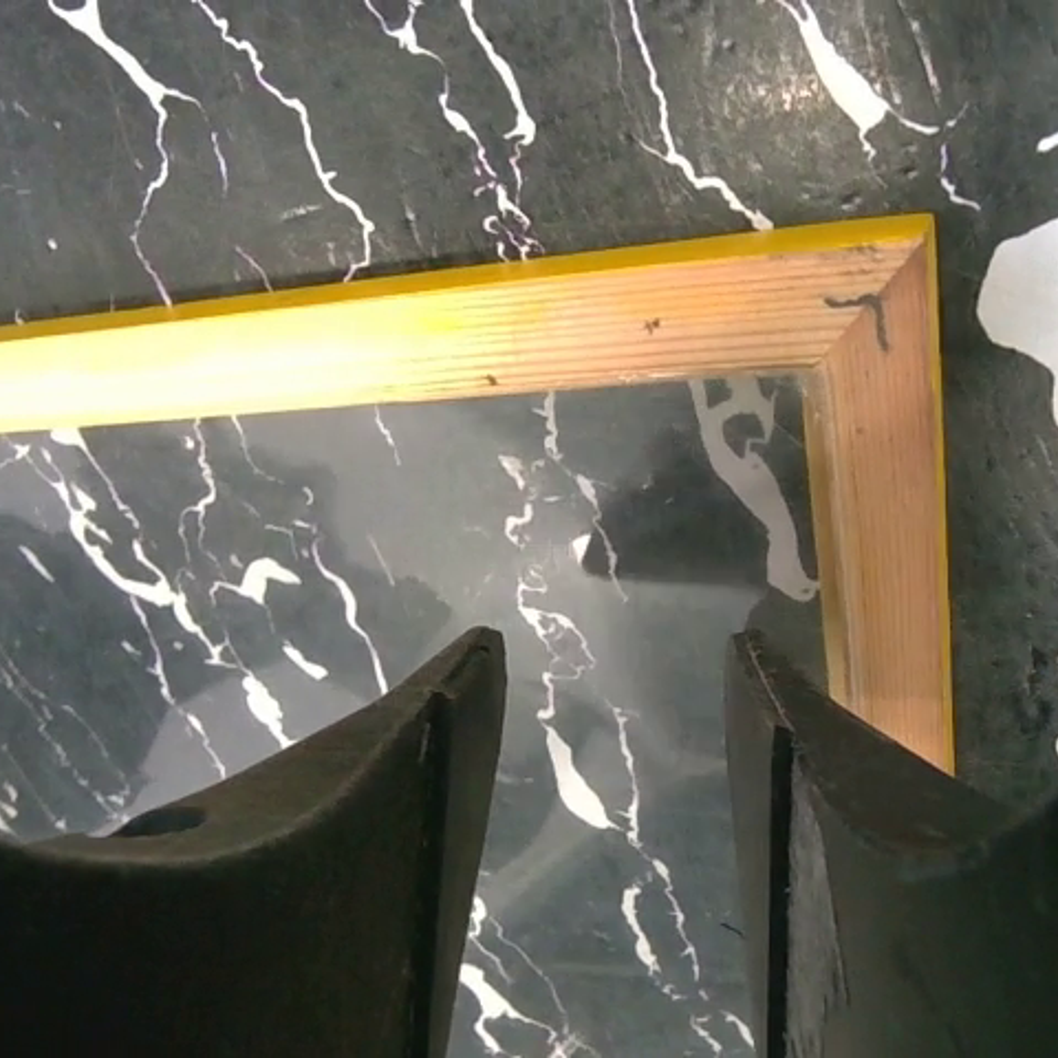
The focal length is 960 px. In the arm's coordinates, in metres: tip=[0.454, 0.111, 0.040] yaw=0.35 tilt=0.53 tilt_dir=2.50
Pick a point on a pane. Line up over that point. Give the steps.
Pane: pixel (109, 605)
Going straight down, the gripper lands at: (655, 579)
Offset right in the image ≈ -0.129 m
Offset up in the image ≈ -0.024 m
Image right, in the arm's axes = (cos(yaw), sin(yaw)) = (cos(0.35), sin(0.35)) = (0.939, 0.343)
Image up, in the arm's axes = (-sin(yaw), cos(yaw)) = (-0.343, 0.939)
Move = offset right · image right + offset up · image up = -0.129 · (0.939, 0.343) + (-0.024) · (-0.343, 0.939) = (-0.113, -0.067) m
Target = tip + move = (0.454, 0.111) + (-0.113, -0.067) = (0.341, 0.044) m
Distance to move = √((-0.113)² + (-0.067)²) = 0.131 m
Lined up before moving (within 0.02 m)? 0.131 ≥ 0.02, so no
